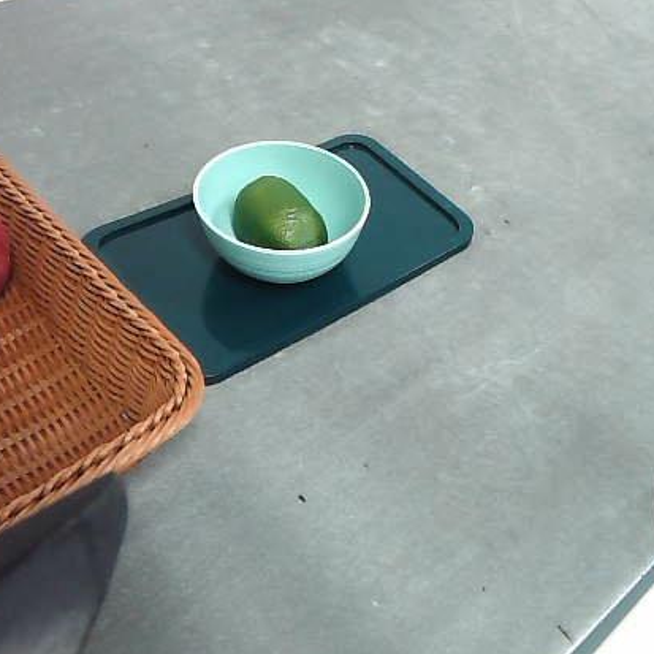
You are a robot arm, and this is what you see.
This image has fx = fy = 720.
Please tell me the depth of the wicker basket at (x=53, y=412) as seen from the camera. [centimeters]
42.1 cm or so.
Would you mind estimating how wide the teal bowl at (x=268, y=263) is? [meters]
I'd say 0.119 m.
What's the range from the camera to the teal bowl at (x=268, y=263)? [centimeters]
I'd say 48.3 cm.
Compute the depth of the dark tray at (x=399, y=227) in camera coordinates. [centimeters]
Roughly 58.1 cm from the viewpoint.
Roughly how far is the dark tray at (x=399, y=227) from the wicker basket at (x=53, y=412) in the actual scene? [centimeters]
Around 28.8 cm.
